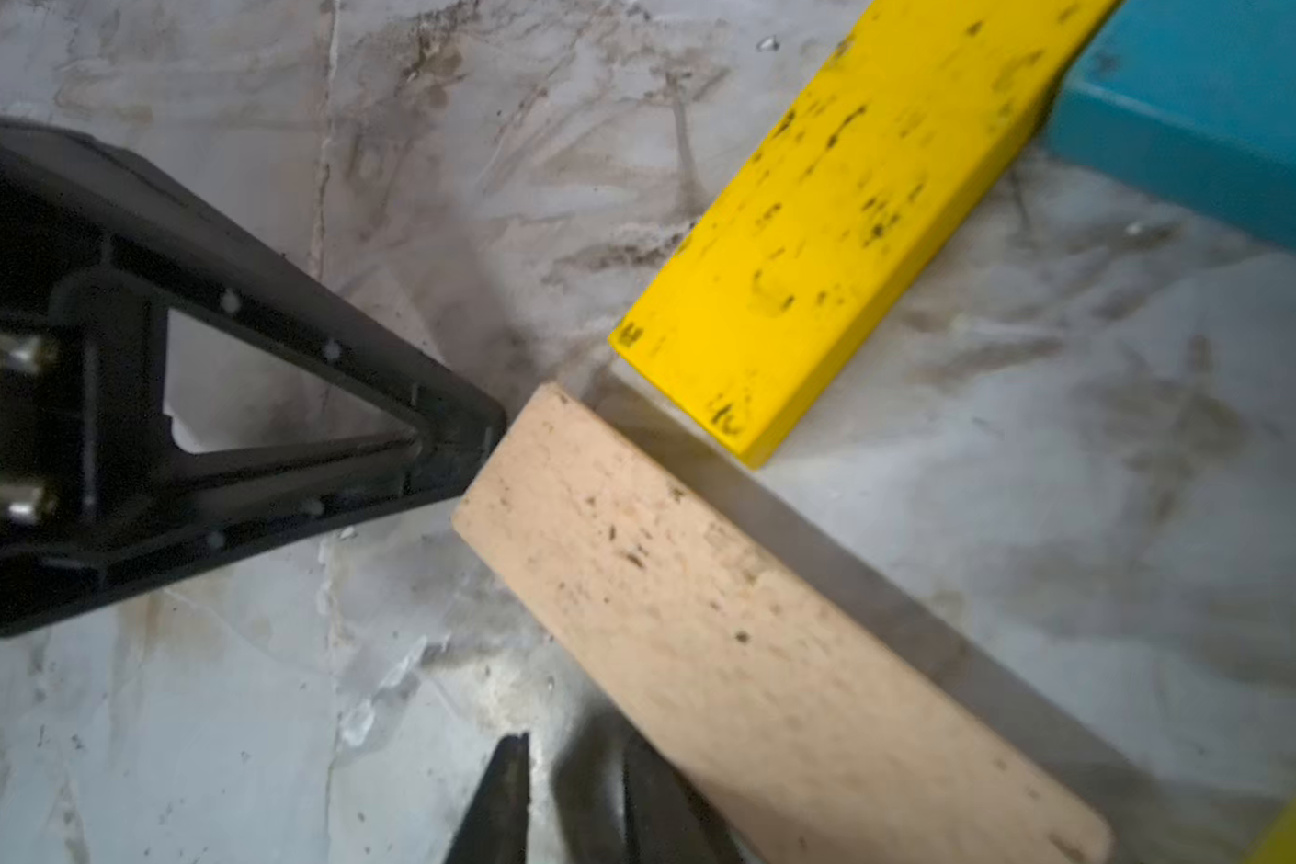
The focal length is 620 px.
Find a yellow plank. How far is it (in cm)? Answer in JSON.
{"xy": [926, 839], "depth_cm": 7.0}
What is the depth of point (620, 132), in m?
0.130
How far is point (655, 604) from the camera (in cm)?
8.9
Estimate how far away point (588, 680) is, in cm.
10.5
